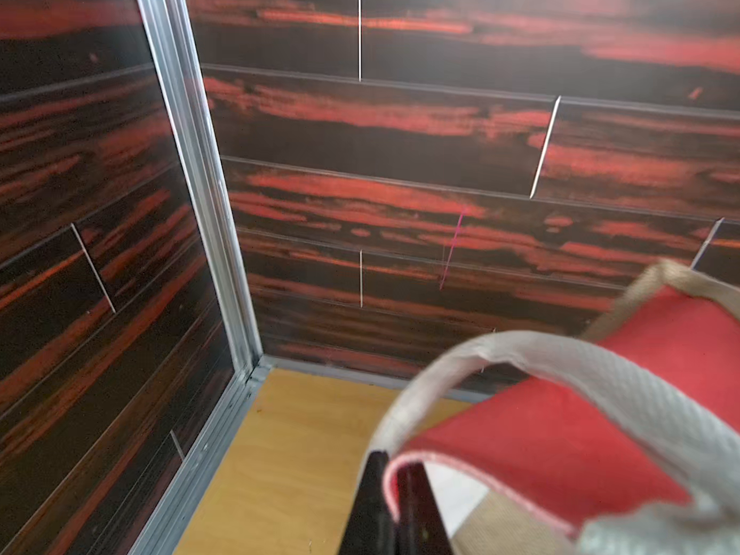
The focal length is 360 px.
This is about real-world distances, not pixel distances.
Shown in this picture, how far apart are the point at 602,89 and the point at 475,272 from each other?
0.834 ft

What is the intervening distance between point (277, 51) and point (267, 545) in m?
0.575

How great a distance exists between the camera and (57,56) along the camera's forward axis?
32.3 cm

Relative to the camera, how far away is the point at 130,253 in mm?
437

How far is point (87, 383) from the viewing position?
414 mm

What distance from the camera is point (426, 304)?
56.9 centimetres

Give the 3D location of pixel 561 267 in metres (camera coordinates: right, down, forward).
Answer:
(0.264, -0.013, 0.481)

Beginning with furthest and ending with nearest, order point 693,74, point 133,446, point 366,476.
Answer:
point 133,446 → point 693,74 → point 366,476

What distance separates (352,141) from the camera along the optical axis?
0.444 metres

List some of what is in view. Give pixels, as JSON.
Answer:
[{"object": "white handle", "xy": [640, 385]}]

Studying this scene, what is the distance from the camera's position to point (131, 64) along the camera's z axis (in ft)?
1.287

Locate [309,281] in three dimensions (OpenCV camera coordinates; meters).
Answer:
(-0.096, 0.006, 0.596)

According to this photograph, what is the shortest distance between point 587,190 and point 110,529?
0.714m

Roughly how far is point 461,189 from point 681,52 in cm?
24.2

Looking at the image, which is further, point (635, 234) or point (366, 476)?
point (635, 234)

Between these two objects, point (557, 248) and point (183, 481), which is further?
point (183, 481)

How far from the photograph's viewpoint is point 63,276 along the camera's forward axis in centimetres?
36.6

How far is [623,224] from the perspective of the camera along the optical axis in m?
0.430
